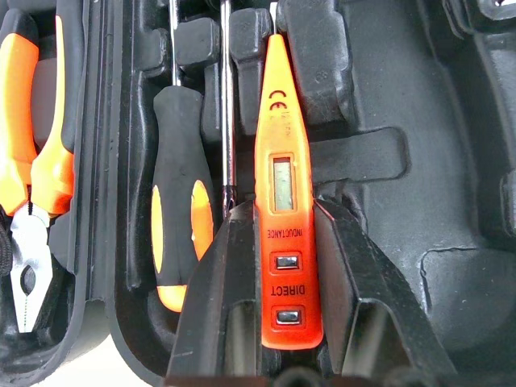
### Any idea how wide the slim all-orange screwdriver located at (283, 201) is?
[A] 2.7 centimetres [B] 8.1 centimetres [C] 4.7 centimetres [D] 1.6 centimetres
[D]

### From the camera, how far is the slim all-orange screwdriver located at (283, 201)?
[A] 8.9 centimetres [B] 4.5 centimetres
[A]

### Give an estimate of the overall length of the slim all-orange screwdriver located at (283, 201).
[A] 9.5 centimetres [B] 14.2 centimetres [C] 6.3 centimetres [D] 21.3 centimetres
[A]

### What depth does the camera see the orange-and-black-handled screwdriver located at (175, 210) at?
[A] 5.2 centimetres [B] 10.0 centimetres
[B]

